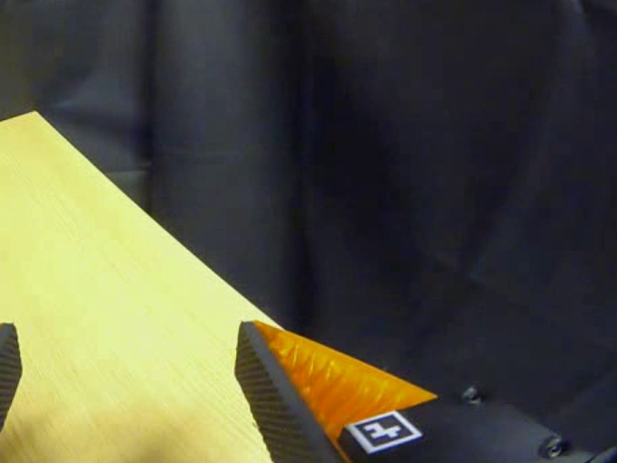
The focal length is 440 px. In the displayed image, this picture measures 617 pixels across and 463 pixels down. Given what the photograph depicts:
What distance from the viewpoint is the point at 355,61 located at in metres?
0.496

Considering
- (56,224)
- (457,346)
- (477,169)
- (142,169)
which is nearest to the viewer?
(56,224)

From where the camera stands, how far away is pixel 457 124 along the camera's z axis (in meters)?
0.473

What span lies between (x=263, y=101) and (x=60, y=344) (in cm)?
47.7

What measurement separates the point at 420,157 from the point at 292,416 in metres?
0.458

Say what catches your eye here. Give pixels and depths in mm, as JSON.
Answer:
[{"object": "desk", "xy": [11, 254], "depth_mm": 324}]

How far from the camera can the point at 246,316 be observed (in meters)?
0.308

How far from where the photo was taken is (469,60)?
429mm

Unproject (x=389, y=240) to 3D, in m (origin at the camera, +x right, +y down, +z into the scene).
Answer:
(0.113, 0.018, 0.599)

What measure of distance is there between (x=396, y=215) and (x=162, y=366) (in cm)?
39.0

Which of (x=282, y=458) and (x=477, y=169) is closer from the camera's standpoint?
(x=282, y=458)

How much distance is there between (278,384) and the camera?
0.119 meters

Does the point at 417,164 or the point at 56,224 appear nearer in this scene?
the point at 56,224

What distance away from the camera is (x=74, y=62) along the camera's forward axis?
0.566m

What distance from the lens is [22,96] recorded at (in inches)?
21.11

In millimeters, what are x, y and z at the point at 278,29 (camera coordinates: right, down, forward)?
(-23, -305, 536)

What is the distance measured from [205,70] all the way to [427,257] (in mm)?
436

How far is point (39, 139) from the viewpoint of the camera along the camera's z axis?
50.0 centimetres
